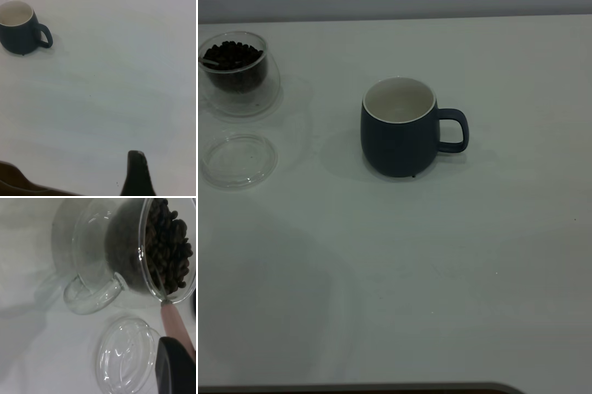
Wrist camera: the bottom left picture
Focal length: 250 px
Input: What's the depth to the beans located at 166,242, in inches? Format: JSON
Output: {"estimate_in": 7.7}
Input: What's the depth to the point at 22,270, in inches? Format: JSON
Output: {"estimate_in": 7.6}
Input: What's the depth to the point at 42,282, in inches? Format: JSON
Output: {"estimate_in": 8.1}
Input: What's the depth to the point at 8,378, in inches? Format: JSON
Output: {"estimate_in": 7.4}
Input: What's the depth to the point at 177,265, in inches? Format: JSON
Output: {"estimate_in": 8.0}
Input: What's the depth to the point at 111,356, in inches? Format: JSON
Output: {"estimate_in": 10.5}
